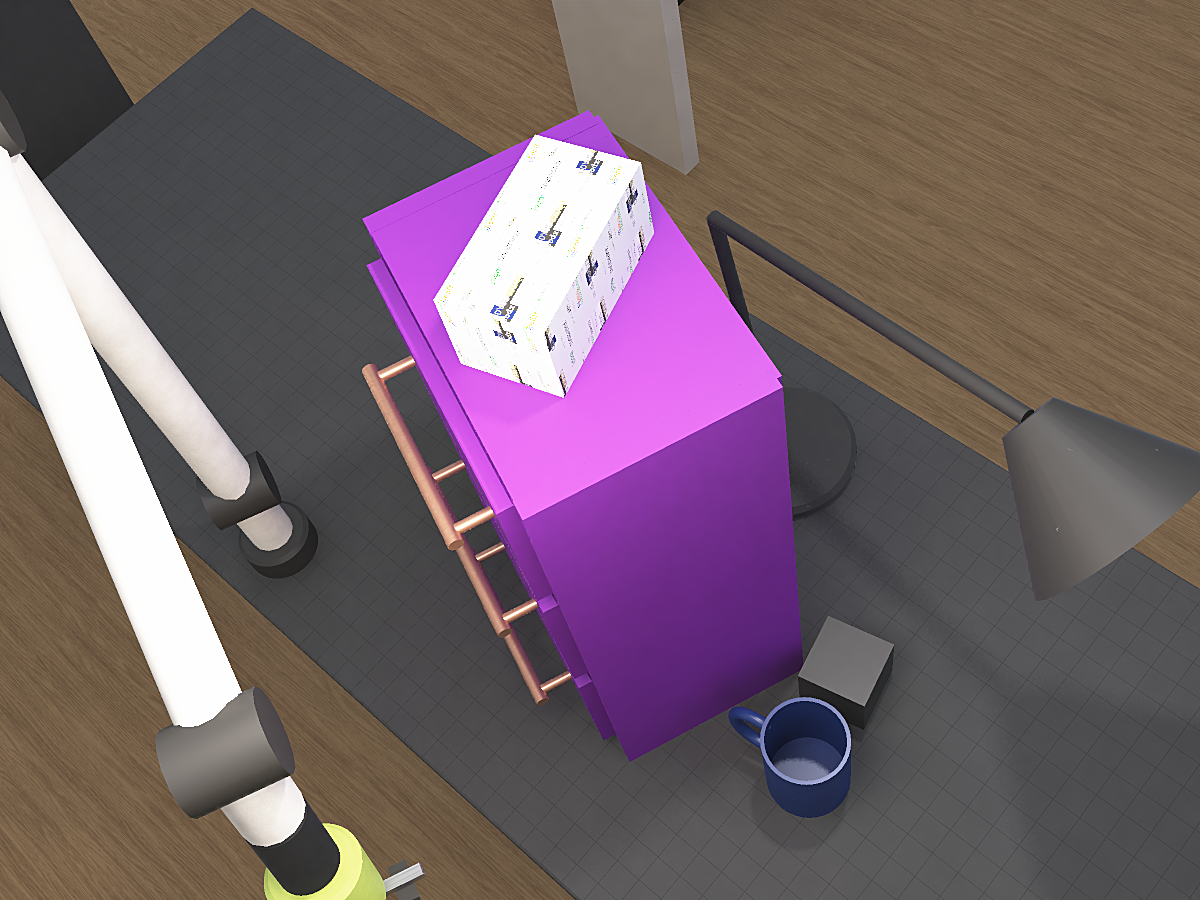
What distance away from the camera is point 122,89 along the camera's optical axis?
6.439 feet

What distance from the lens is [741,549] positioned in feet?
3.119

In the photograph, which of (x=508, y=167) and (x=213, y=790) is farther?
(x=508, y=167)

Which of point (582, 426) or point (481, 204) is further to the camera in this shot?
point (481, 204)

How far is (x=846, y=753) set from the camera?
1058 mm

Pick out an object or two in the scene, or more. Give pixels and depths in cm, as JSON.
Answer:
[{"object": "box", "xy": [547, 264], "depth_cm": 79.0}]

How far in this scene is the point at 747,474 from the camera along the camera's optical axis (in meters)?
0.869

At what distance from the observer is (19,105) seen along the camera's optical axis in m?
1.853

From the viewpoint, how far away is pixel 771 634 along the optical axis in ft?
3.603

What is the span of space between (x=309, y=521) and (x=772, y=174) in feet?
5.056

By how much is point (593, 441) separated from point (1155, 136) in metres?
2.064

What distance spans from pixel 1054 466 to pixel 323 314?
34.16 inches

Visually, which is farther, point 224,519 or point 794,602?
point 224,519

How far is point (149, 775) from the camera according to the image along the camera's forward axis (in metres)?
2.196

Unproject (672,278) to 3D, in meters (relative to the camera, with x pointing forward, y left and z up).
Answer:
(0.856, -0.045, 0.106)

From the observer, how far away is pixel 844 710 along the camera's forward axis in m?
1.143

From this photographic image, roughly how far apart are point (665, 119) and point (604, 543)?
1.811 metres

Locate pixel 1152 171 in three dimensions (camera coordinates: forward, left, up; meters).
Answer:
(2.479, -0.987, 0.497)
